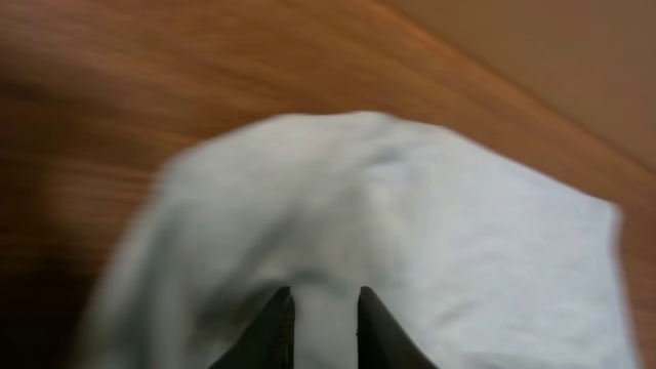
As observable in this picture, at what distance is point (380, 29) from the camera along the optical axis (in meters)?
0.170

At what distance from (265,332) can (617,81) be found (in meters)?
0.264

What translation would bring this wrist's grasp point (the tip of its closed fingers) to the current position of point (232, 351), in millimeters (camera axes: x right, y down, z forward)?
(-17, -3, -34)

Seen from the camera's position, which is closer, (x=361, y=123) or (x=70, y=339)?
(x=70, y=339)

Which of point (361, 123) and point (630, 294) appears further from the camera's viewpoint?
point (630, 294)

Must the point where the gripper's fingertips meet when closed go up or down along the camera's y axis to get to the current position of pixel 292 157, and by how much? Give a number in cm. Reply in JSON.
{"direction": "up", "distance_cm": 4.4}

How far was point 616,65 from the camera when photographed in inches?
7.81

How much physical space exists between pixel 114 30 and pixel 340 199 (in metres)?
0.096

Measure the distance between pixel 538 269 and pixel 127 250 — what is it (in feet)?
0.693

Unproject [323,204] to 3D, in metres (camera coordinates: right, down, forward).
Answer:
(-0.002, 0.008, 0.130)

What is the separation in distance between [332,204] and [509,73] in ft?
0.535

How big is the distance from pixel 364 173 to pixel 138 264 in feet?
0.294

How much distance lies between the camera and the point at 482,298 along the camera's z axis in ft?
0.542

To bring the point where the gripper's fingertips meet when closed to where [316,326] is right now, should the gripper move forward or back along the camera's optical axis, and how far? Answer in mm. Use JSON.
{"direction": "forward", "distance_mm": 22}

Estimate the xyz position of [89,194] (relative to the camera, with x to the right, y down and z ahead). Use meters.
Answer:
(-0.067, 0.003, 0.092)

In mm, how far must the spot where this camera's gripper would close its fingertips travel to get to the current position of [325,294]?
27

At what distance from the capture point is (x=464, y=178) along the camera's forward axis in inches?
7.02

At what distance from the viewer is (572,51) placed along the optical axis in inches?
7.53

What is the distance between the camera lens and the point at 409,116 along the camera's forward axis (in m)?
0.166

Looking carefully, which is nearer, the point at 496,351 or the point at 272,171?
the point at 272,171

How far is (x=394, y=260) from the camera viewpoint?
0.142 metres

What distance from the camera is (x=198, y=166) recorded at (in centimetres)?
10.8

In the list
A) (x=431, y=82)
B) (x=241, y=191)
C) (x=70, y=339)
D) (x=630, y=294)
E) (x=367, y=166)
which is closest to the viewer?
(x=70, y=339)

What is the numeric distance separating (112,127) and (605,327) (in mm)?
302

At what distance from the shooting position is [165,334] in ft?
0.307

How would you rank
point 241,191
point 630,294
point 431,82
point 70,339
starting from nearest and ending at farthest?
point 70,339
point 241,191
point 431,82
point 630,294

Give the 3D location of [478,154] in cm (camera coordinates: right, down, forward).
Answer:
(8.5, -1.8, 19.0)
